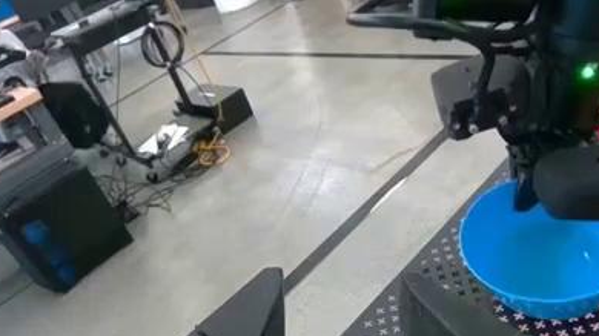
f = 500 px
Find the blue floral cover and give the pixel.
Not found
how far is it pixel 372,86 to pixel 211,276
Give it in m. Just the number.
1.8
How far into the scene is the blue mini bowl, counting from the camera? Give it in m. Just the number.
0.4
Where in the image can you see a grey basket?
Not found
